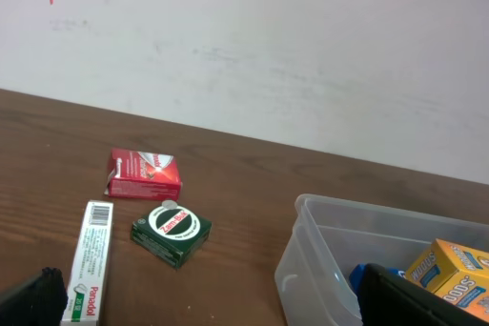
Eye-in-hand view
toward the red box at pixel [143, 173], the camera-relative depth direction for the white Panadol box at pixel [89, 271]: farther
Horizontally, the gripper falls on this side of the yellow box at pixel [461, 273] in the photo: left
If the red box at pixel [143, 173] were picked up and set down at the yellow box at pixel [461, 273], it would have traveled across the image to the right.
Increasing the gripper's distance from the white Panadol box at pixel [89, 271] requires a lateral move to the right.
The photo shows the white Panadol box at pixel [89, 271], relative to the dark green box at pixel [171, 232], on the left.
In image terms, the vertical direction the dark green box at pixel [171, 232] must move to reach the red box at pixel [143, 173] is up.
